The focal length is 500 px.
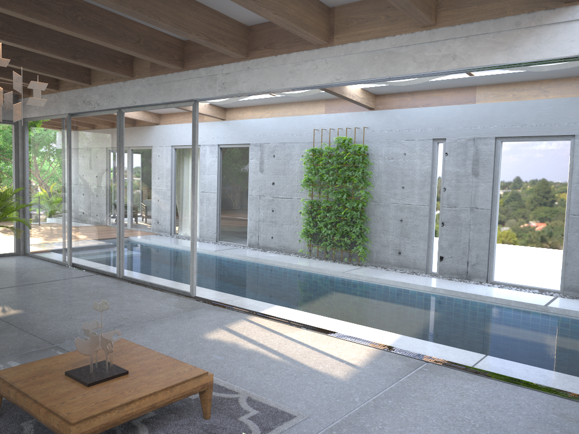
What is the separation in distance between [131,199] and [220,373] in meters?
4.33

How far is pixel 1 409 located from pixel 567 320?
6.51 m

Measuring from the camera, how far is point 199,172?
516 inches

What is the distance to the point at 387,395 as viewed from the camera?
4.04 metres

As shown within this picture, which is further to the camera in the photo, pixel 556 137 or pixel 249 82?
pixel 556 137

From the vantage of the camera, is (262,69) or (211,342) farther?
(262,69)

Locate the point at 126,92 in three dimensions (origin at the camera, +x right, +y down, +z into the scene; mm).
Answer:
(-2484, -1890, 7637)

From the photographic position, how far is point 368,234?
9.85m

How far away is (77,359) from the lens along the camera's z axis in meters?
3.69

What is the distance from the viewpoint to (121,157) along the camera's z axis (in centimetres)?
803

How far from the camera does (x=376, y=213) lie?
985cm

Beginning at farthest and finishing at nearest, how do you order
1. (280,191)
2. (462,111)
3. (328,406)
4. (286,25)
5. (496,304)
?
(280,191) > (462,111) > (496,304) > (286,25) > (328,406)

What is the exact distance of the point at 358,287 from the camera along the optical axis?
8.32 m

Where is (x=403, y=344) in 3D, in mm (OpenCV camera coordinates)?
(1202, 1351, 5289)

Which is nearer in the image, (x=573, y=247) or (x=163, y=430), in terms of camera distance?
(x=163, y=430)

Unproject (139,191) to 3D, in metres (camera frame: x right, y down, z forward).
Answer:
(-2.33, -0.39, 7.78)

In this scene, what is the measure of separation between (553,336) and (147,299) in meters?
5.18

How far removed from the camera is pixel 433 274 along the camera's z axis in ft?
30.2

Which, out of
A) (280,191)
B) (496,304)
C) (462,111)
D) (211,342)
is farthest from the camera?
(280,191)

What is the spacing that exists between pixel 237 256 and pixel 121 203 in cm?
343

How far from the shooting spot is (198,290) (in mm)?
7494

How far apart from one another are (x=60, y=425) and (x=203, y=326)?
2.95m

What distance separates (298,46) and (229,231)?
7558mm
